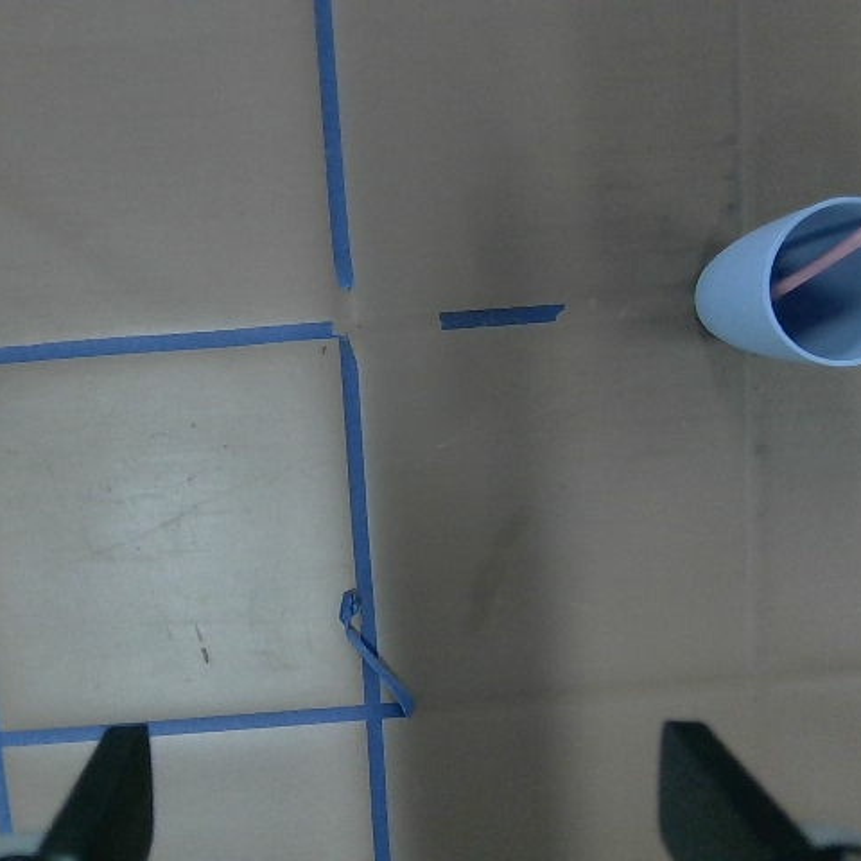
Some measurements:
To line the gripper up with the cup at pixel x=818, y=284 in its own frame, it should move 24.9cm to the right and 10.8cm up.
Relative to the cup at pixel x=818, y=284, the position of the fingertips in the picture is lower.
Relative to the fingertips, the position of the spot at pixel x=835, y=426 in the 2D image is higher.
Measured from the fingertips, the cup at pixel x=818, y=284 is 41.1cm away.
